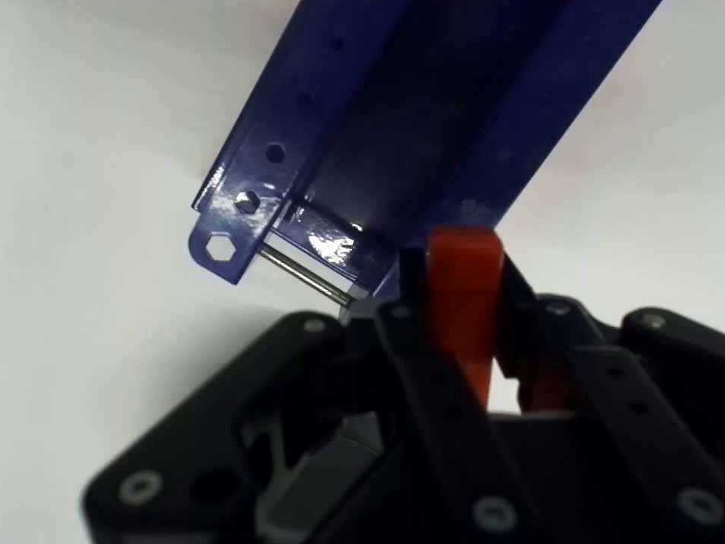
**Distance from camera to the red handle near (464, 279): does it exceed 0.09 m? Format: JSON**
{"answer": true}

**What's the depth of the point at (101, 88) in this frame (metres)? A rough figure will do. Format: JSON**
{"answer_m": 0.29}

**Camera-to-point at (674, 279) range (metres)? A rough figure will do. Format: JSON**
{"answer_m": 0.30}

**What is the distance between the camera and the point at (95, 274) (metres)? A rough figure will do. Format: JSON**
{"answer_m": 0.32}

**The point at (185, 438) and the point at (174, 127): which of them is farther from the lens? Format: JSON**
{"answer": "point at (174, 127)"}

**How much is the distance from the point at (101, 88) to the red handle near (464, 279) (metres)? A rough figure will do. Format: JSON**
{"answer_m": 0.24}

